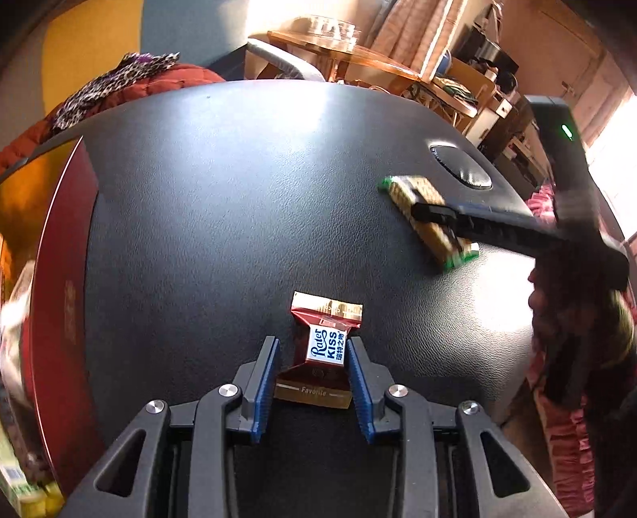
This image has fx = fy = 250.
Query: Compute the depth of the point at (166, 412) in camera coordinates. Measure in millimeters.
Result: 57 millimetres.
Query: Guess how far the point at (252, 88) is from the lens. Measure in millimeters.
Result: 308 millimetres.
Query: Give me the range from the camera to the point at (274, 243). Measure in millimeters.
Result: 164 millimetres.
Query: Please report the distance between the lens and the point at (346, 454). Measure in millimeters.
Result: 103 millimetres.
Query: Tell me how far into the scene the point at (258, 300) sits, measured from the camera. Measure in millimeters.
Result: 140 millimetres.
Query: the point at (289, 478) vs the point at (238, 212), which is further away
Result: The point at (238, 212).
